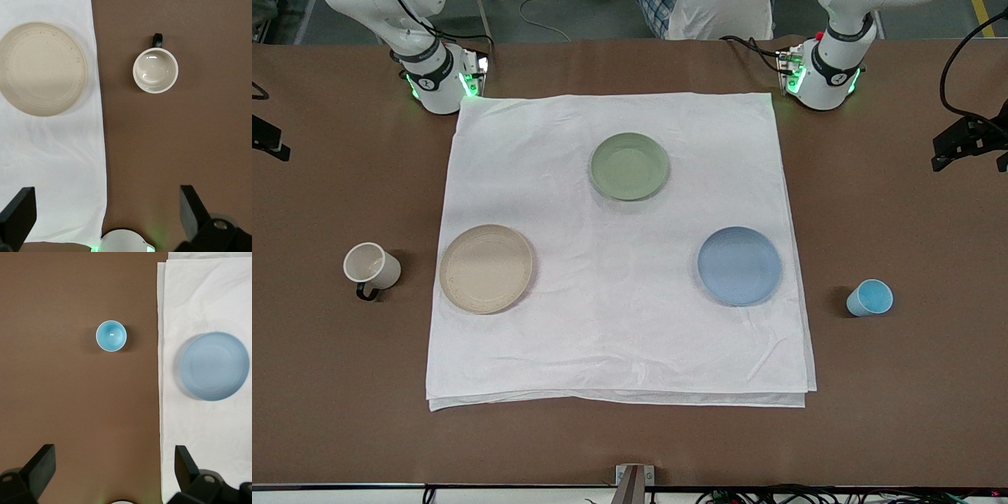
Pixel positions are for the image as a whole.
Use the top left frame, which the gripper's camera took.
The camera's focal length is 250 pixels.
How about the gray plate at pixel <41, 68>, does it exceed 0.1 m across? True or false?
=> true
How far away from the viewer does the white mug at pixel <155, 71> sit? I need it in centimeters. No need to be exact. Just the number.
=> 59
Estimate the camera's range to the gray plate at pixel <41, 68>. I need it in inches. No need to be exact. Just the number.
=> 23
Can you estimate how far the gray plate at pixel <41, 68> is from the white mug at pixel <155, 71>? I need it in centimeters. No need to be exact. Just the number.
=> 27
